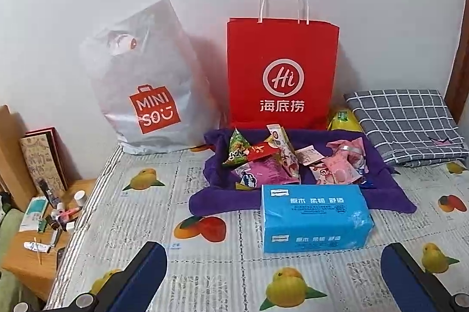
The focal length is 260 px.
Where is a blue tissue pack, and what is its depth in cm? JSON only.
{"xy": [313, 217], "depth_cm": 34.9}
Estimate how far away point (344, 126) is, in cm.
60.5
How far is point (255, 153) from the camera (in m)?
0.451
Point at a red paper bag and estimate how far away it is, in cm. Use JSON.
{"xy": [282, 72], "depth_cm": 51.1}
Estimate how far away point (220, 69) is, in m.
0.601
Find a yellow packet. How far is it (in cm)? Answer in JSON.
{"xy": [344, 120], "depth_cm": 61.4}
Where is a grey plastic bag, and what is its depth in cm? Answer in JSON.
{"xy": [145, 87], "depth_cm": 44.8}
